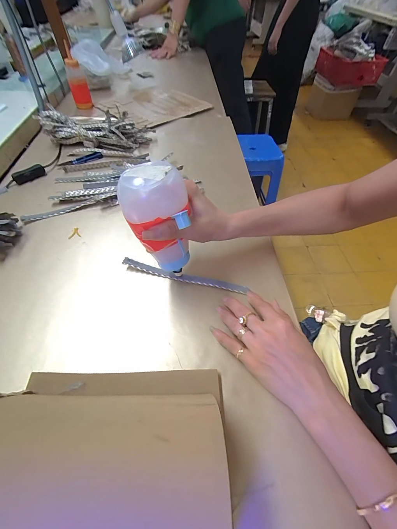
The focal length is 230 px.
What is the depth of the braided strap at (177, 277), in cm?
33.9
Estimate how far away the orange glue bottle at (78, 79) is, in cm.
67.1
